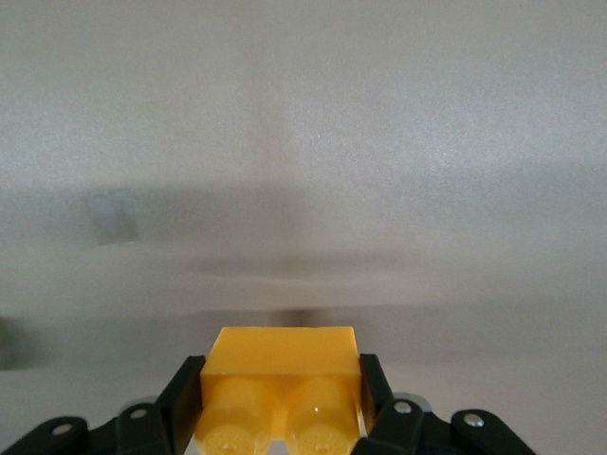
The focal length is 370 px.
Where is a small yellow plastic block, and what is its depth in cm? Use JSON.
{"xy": [285, 383], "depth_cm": 13.9}
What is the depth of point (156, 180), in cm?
19.9
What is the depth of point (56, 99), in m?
0.190
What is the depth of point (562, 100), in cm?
19.6
